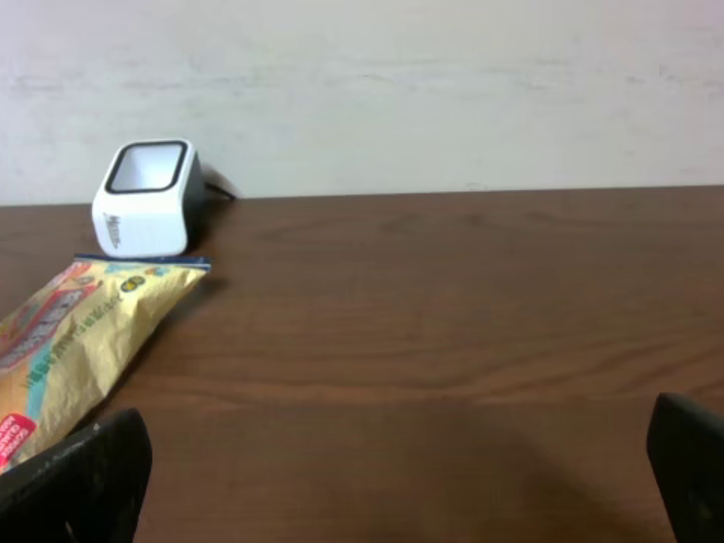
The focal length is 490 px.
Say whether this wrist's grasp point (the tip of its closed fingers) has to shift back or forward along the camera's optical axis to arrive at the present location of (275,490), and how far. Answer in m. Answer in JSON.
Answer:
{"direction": "forward", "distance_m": 0.175}

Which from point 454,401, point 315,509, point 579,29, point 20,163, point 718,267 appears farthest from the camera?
point 20,163

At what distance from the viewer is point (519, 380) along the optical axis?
0.326 meters

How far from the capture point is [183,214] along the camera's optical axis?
1.610 feet

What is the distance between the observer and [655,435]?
9.0 centimetres

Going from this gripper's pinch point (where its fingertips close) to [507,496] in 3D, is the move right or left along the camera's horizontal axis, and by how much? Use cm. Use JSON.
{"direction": "right", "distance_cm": 7.2}

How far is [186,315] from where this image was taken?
41.8 centimetres

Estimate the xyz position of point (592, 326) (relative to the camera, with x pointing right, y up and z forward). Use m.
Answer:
(0.179, -0.043, 0.369)

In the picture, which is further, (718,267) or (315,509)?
(718,267)

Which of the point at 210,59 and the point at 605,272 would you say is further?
the point at 210,59

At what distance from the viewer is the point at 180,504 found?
26.8 centimetres

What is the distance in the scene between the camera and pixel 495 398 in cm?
31.3

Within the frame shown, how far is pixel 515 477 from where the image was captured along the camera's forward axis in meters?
0.264

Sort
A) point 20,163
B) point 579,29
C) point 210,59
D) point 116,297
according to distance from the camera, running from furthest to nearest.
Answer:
point 20,163 > point 210,59 > point 579,29 > point 116,297

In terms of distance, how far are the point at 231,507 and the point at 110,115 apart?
49.6 cm

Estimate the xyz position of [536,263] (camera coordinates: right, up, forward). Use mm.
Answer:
(165, 8, 453)

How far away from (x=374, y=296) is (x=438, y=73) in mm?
278

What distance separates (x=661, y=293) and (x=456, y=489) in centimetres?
26.5

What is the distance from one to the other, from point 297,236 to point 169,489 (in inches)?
11.83

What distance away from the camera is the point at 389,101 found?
21.95 inches

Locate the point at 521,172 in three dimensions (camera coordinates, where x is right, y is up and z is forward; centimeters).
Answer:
(19.6, 12.2, 59.0)

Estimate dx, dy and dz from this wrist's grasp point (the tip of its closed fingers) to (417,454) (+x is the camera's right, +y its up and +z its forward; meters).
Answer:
(0.027, -0.072, 0.187)

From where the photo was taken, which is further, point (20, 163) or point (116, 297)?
point (20, 163)

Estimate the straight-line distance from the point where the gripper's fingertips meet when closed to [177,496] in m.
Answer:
0.224

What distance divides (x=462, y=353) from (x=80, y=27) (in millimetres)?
526

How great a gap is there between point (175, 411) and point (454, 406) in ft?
0.596

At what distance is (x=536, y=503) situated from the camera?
9.85 inches
